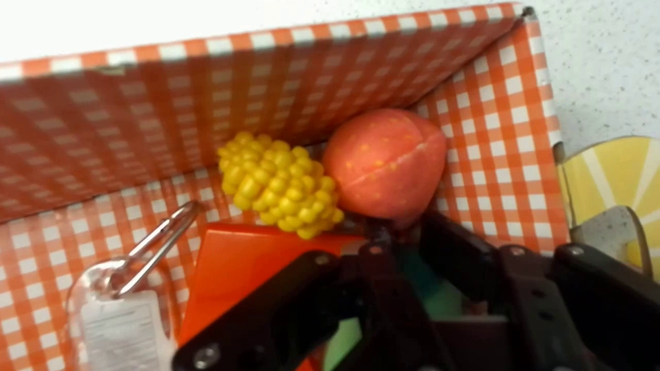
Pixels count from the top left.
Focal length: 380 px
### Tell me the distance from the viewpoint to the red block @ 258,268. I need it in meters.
0.15m

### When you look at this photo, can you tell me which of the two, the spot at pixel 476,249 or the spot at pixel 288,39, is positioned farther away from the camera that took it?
the spot at pixel 476,249

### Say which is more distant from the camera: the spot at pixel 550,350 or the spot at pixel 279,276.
the spot at pixel 279,276

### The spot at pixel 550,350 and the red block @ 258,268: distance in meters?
0.11m

